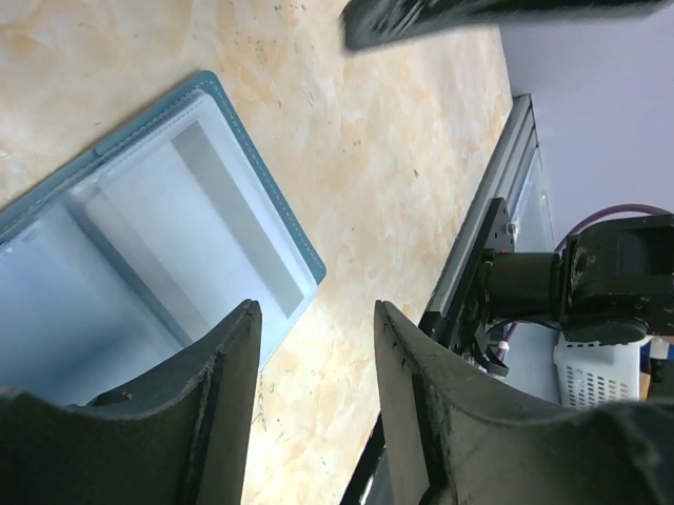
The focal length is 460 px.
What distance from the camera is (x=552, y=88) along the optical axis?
1.952ft

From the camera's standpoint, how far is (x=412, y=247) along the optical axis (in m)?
0.32

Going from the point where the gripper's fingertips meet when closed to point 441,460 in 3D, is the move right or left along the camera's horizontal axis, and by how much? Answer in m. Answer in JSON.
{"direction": "right", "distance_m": 0.023}

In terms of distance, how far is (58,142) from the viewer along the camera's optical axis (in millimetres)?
126

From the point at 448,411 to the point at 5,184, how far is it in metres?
0.12

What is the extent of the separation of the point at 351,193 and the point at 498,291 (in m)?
0.20

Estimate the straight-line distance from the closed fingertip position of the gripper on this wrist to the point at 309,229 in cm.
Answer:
8.0

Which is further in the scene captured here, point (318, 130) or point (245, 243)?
point (318, 130)

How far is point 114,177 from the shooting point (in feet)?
0.43

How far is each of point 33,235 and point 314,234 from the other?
0.13m

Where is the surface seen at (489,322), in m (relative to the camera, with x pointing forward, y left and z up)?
(0.407, -0.134, -0.062)

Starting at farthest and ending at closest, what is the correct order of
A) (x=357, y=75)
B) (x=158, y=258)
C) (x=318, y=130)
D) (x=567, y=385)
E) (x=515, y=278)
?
(x=567, y=385)
(x=515, y=278)
(x=357, y=75)
(x=318, y=130)
(x=158, y=258)

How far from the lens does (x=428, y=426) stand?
77mm

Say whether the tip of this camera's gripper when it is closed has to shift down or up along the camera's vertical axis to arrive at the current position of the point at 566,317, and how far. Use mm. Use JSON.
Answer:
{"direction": "down", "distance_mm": 30}

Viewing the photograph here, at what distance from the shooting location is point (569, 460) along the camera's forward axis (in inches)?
1.60

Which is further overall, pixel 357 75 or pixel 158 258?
pixel 357 75

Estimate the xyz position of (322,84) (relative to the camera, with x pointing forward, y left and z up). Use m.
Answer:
(0.233, 0.008, 0.086)

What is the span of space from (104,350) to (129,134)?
2.61 inches

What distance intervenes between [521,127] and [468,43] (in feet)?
0.65

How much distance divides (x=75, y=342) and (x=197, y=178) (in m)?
0.06

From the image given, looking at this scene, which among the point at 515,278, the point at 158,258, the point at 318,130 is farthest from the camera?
the point at 515,278

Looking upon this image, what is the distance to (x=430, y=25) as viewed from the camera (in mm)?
99

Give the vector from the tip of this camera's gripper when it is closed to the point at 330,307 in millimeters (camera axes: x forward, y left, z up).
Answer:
(89, -3, -10)

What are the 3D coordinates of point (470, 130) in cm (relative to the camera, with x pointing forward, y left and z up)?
(42.1, -12.1, 11.1)

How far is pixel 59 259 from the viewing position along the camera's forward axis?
0.12 m

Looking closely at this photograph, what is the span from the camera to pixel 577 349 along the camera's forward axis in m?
0.69

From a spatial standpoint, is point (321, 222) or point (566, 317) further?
point (566, 317)
